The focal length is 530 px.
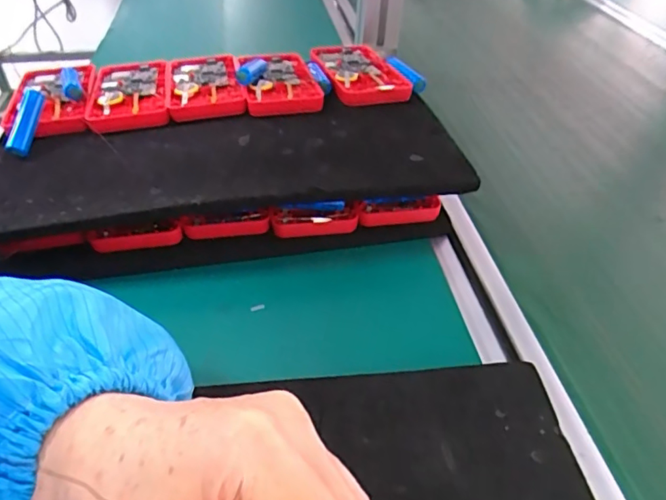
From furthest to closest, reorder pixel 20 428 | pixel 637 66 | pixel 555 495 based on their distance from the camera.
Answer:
pixel 637 66 > pixel 555 495 > pixel 20 428

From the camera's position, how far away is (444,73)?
0.662 m

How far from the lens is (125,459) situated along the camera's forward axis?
16.2cm

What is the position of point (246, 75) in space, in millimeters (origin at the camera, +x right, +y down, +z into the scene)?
(-70, -140, 425)

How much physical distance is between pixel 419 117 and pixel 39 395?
1.162ft

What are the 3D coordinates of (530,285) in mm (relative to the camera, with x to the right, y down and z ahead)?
(143, 26, 382)

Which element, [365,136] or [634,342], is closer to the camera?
[634,342]

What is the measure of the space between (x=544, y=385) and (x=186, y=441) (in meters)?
0.205

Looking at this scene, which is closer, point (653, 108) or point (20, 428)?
point (20, 428)

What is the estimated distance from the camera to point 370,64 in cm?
49.1

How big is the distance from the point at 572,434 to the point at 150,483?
21.0 centimetres

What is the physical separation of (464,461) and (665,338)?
0.594 feet

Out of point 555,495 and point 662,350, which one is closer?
point 555,495

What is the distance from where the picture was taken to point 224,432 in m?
0.153

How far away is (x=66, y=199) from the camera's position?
1.105 ft

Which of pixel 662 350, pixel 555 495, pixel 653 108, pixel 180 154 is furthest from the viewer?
pixel 653 108

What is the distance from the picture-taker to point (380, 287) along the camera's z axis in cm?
38.9

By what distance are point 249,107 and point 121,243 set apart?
14.6 cm

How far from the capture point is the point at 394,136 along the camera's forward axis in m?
0.410

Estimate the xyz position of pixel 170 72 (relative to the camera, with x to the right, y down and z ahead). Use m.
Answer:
(-0.143, -0.156, 0.466)

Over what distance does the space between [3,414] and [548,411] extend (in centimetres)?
24.6

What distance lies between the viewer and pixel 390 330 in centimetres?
39.2

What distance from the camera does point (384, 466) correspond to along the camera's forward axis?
0.826 feet
